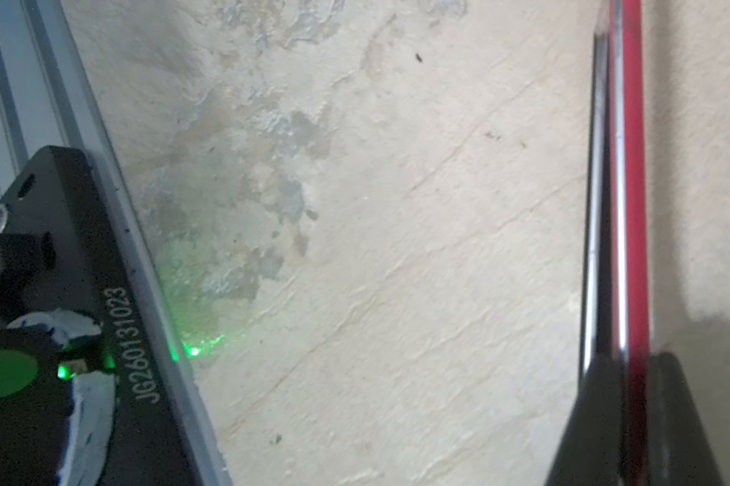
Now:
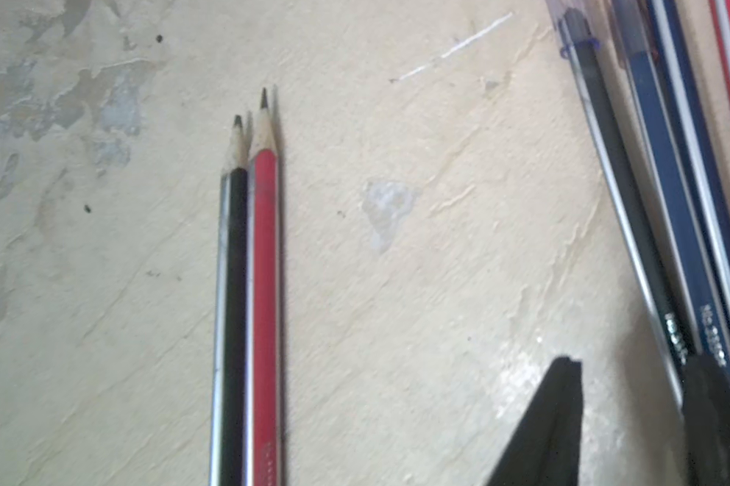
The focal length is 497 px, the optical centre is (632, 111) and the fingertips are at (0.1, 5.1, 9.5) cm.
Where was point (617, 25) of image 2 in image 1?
out of view
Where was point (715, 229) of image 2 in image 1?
out of view
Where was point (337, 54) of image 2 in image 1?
out of view
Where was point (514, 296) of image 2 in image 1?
out of view
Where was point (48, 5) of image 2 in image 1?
out of view
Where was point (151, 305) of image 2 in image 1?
[490, 168]
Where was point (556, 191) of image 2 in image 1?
out of view
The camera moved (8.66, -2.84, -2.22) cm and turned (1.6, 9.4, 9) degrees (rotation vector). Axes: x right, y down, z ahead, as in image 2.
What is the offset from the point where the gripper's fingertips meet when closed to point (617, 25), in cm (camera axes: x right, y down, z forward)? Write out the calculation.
Match in image 1: out of view, so can't triangulate
Depth ≈ 12.3 cm
Right of the camera = (x - centre x) × depth / focal length = (617 - 632) × 12.3 / 497 = -0.4 cm
Down from the camera = (y - centre y) × depth / focal length = (25 - 111) × 12.3 / 497 = -2.1 cm
Offset = (right, down, depth) - fingertips = (-0.4, -2.1, 12.3) - (0.1, 5.1, 9.5) = (-0.5, -7.2, 2.8) cm
Between the fingers? no
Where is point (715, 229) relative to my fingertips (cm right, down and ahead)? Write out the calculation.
Match in image 1: out of view, so can't triangulate
Depth ≈ 10.7 cm
Right of the camera = (x - centre x) × depth / focal length = (715 - 632) × 10.7 / 497 = 1.8 cm
Down from the camera = (y - centre y) × depth / focal length = (229 - 111) × 10.7 / 497 = 2.5 cm
Offset = (right, down, depth) - fingertips = (1.8, 2.5, 10.7) - (0.1, 5.1, 9.5) = (1.7, -2.6, 1.2) cm
Between the fingers? no
